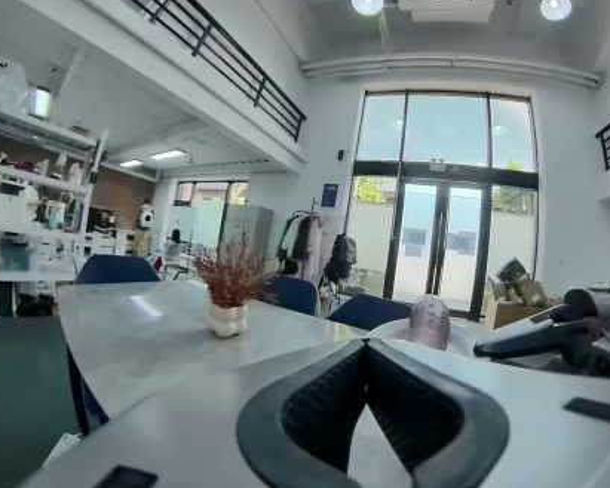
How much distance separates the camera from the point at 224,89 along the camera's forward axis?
8.447 feet

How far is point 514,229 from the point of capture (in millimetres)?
2766

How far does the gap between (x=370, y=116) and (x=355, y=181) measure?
149.8 centimetres

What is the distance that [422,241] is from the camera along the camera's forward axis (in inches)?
140.09

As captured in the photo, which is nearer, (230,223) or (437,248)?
(437,248)

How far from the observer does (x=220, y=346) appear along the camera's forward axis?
0.530 m

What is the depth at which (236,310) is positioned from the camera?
58.9 cm

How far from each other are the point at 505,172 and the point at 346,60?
3839 millimetres

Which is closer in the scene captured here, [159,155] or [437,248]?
[437,248]

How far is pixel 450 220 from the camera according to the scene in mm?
3335

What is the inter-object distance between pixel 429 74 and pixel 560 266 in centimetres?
434.6

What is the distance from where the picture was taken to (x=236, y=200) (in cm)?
557.9

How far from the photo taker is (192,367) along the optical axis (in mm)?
419

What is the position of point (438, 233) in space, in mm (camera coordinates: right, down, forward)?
(2291, -167, 3421)

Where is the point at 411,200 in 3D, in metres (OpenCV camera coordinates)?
(1.904, -0.783, 3.680)

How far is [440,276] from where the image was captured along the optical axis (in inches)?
132.68

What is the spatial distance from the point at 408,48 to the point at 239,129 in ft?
12.478

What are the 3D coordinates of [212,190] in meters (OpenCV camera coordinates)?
(-2.470, -1.380, 5.912)

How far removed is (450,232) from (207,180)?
5.951 metres

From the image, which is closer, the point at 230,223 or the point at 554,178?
the point at 554,178

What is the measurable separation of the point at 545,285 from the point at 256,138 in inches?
205.55
